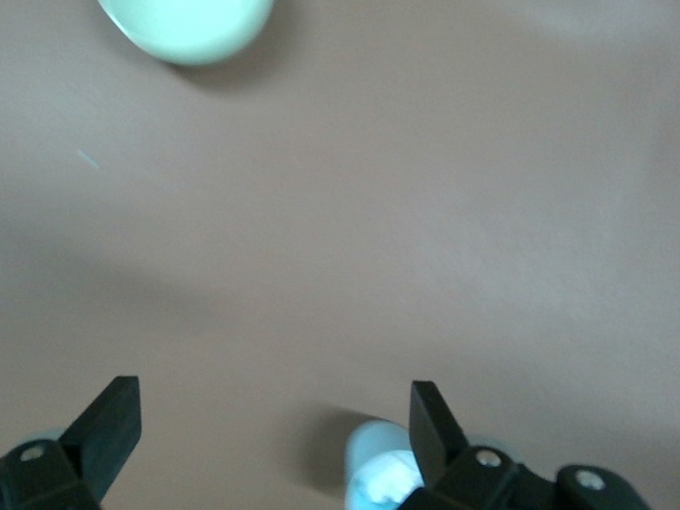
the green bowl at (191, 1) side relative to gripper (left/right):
Left
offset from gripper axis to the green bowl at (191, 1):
Left 8.7 cm; up 23.8 cm
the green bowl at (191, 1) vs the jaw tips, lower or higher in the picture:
Higher
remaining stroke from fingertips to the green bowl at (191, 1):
24.9 cm
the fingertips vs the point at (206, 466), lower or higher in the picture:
Higher
